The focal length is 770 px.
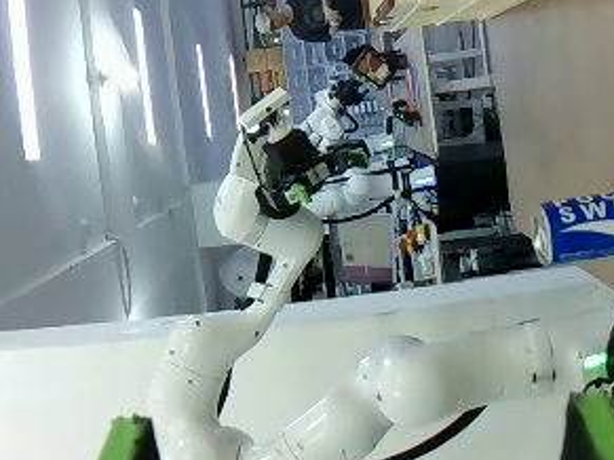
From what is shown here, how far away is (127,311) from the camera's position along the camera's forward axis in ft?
14.60

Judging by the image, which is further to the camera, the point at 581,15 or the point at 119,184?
the point at 119,184

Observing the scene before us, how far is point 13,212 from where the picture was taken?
327.6cm

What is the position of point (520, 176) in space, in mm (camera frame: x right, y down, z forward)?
(323, -79, 1129)

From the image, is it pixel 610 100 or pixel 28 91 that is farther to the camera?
pixel 28 91

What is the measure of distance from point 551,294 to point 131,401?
128.0 cm

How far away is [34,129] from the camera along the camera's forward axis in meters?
3.58

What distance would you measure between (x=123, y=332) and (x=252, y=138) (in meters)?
1.40

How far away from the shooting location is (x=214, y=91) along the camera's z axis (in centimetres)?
568.8

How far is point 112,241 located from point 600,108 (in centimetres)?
394.0

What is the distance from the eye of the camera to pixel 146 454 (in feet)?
0.42

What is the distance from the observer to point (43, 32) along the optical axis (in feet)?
12.21

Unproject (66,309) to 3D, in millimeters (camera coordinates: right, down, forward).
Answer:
(-1200, 405, 3692)

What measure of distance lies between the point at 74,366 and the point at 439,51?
2.26 m

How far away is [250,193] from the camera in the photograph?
1.09m

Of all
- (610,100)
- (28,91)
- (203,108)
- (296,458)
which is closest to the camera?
(610,100)

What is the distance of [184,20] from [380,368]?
4969 mm

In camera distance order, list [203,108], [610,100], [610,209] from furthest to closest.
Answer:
[203,108] → [610,100] → [610,209]

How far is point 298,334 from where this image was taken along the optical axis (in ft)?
7.04

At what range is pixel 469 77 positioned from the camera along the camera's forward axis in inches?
141.08

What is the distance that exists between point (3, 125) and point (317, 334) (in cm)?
193.4

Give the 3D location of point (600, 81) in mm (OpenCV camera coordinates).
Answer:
(292, -145, 713)
